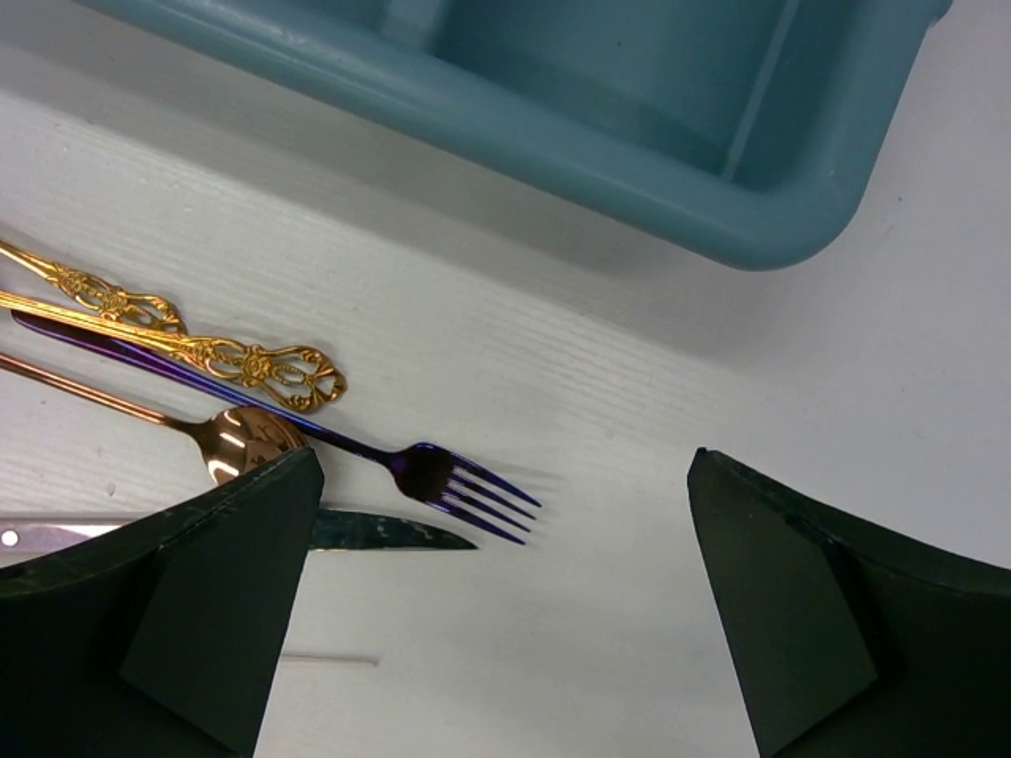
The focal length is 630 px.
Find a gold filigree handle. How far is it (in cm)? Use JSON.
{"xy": [149, 311], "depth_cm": 23.7}
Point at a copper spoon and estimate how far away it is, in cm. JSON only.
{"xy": [237, 441], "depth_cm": 23.1}
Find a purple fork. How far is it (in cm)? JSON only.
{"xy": [436, 477], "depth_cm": 25.1}
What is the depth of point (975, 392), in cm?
26.9
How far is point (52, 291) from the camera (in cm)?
23.4
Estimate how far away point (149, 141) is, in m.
0.23
